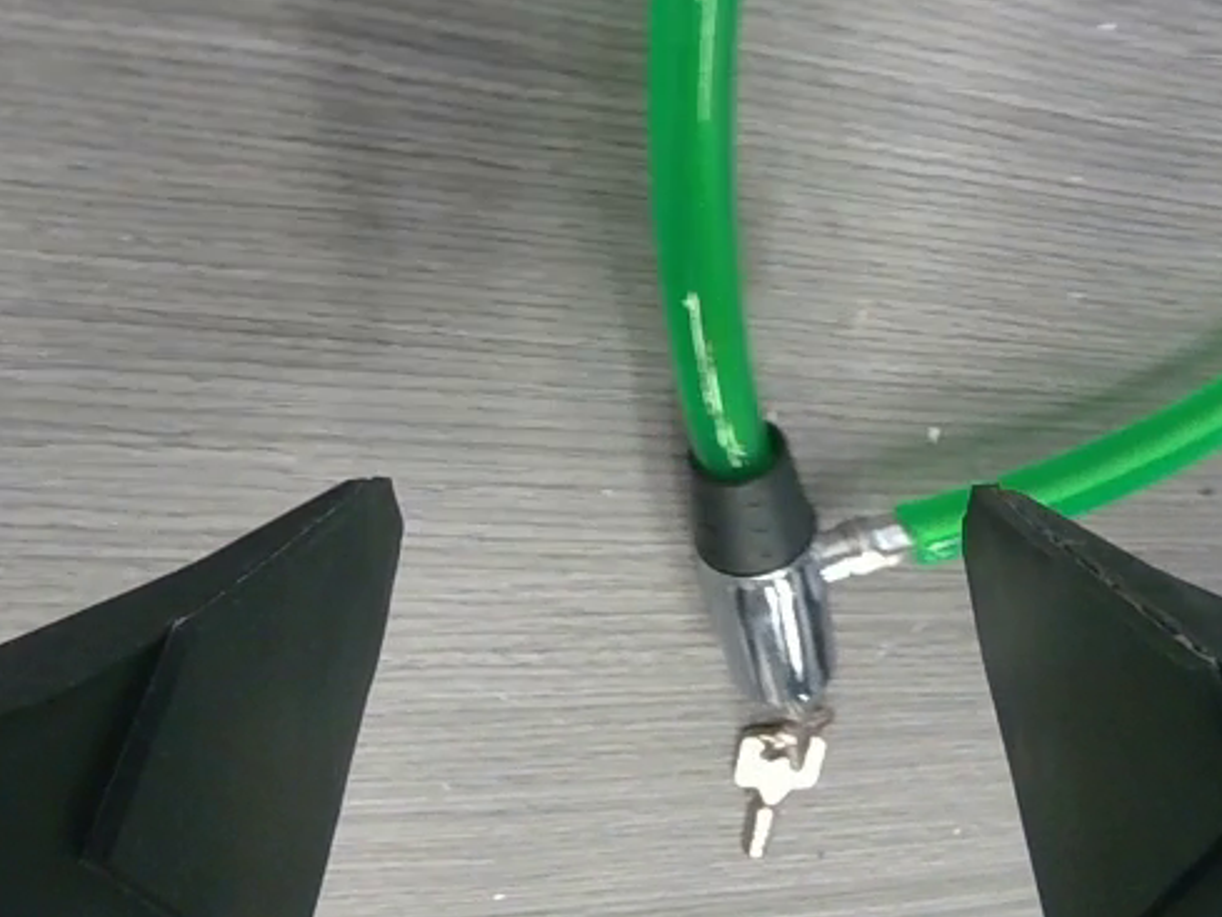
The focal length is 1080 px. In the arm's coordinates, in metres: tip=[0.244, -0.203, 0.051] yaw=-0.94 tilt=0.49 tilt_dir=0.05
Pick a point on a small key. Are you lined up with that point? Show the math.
Small key: at (780, 753)
Going straight down, the gripper lands at: (610, 386)
Gap right in the image: about 0.036 m
Gap up in the image: about -0.098 m
Image right, in the arm's axes = (cos(yaw), sin(yaw)) = (cos(-0.94), sin(-0.94)) = (0.590, -0.808)
Image up, in the arm's axes = (-sin(yaw), cos(yaw)) = (0.808, 0.590)
Move = gap right * image right + gap up * image up = 0.036 * (0.590, -0.808) + (-0.098) * (0.808, 0.590) = (-0.058, -0.087) m
Goal = tip + move = (0.244, -0.203) + (-0.058, -0.087) = (0.186, -0.290) m
Distance to move = sqrt((-0.058)^2 + (-0.087)^2) = 0.105 m
Lined up (within 0.02 m)? 0.105 >= 0.02, so no
